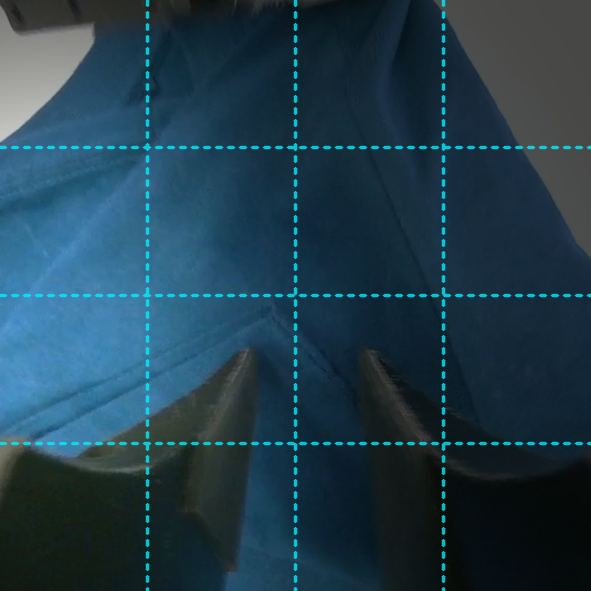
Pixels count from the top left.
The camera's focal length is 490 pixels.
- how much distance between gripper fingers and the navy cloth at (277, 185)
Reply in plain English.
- About 5.3 cm from the navy cloth at (277, 185).
